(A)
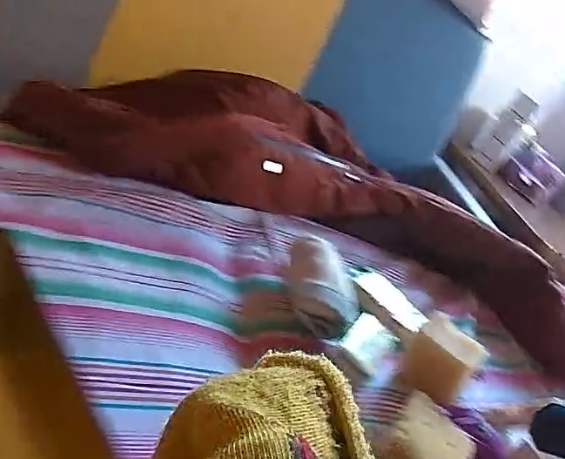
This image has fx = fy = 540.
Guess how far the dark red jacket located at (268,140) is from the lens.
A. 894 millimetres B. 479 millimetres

B

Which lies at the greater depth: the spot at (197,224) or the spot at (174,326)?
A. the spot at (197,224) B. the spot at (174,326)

A

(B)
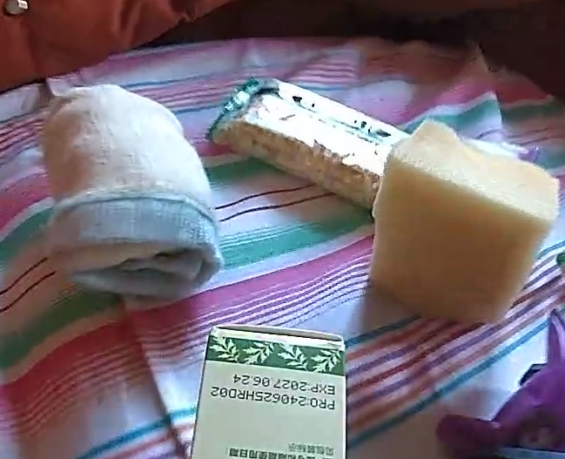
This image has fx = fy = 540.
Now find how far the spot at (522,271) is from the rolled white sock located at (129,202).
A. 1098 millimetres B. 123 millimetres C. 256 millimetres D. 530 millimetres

B

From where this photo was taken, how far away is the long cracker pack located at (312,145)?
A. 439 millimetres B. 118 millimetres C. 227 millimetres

C

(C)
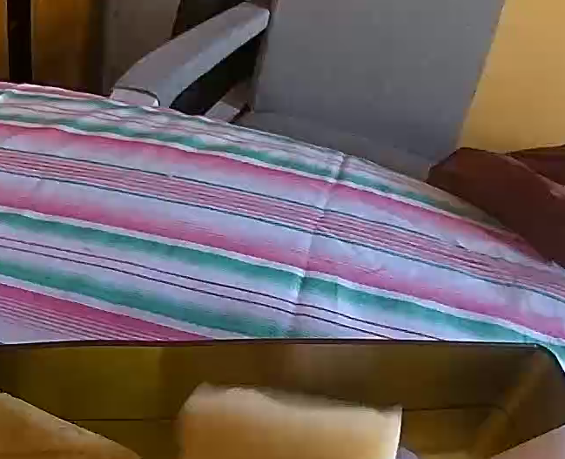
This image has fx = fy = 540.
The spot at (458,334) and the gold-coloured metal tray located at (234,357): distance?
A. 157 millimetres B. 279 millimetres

A

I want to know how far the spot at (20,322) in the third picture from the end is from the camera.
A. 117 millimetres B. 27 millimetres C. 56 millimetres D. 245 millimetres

D

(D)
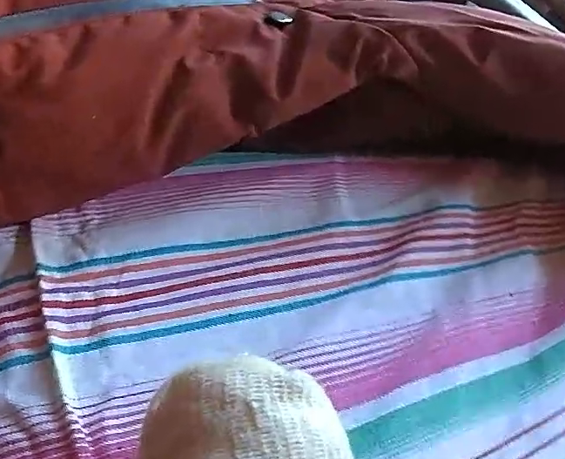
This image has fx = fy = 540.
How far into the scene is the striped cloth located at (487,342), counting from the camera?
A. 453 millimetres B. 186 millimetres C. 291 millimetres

B

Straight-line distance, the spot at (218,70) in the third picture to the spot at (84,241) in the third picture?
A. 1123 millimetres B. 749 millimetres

B

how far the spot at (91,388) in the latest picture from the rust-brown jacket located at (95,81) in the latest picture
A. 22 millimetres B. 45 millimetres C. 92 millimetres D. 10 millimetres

C

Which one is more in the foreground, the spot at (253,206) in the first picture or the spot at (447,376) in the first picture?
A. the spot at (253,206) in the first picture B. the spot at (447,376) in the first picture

B

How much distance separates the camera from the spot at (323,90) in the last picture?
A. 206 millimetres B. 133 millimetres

A

